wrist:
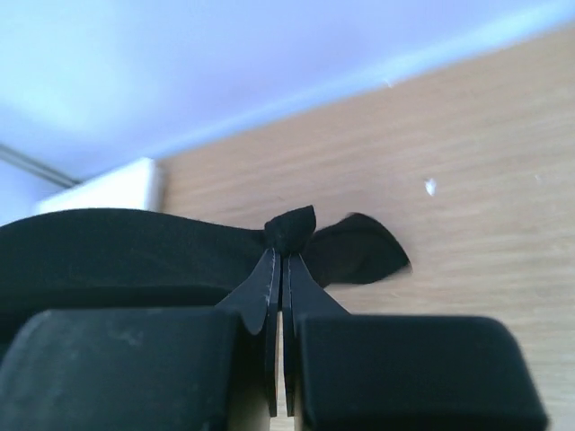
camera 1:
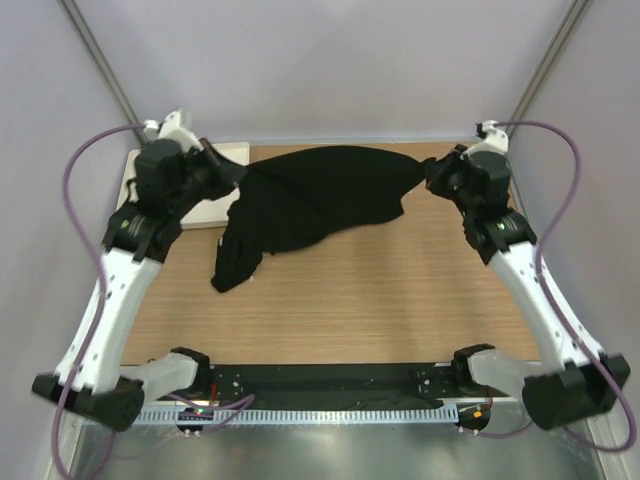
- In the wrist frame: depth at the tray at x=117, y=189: 73 cm.
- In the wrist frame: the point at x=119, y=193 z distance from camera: 72 cm.
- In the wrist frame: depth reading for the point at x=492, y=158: 42 cm.
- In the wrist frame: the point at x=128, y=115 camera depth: 68 cm.
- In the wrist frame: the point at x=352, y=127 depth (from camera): 54 cm.
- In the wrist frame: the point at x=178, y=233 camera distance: 23 cm.
